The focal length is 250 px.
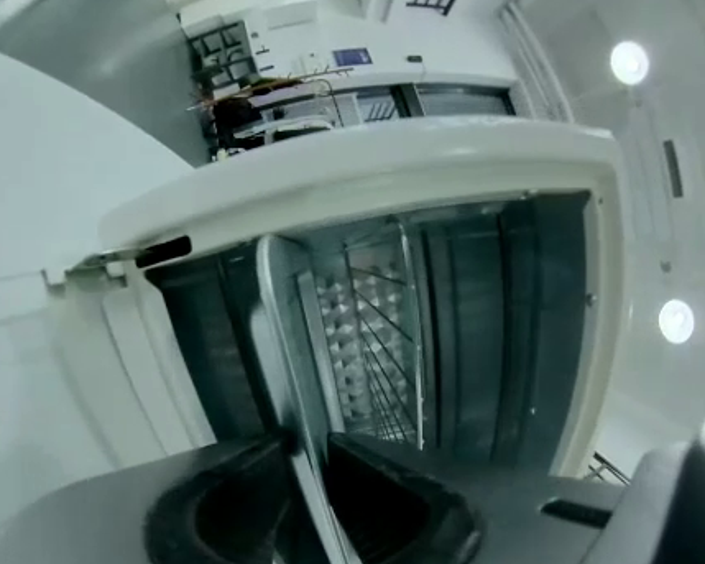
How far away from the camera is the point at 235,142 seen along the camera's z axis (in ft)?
8.689

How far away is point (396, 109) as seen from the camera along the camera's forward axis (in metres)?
3.061

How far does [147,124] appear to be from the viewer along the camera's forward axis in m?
1.255

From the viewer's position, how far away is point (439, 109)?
316.0 cm

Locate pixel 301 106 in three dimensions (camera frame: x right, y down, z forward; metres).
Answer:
(-0.551, -2.247, 2.824)

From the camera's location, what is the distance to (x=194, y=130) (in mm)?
2050

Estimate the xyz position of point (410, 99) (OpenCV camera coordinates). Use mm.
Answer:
(824, -2390, 2989)

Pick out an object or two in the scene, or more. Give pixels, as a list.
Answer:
- tray [280,332]
- rack [372,342]

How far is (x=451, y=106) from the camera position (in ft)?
10.452

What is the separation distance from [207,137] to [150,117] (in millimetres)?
1149

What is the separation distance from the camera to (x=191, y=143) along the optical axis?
6.357 ft

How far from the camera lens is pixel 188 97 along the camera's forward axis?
6.551 feet
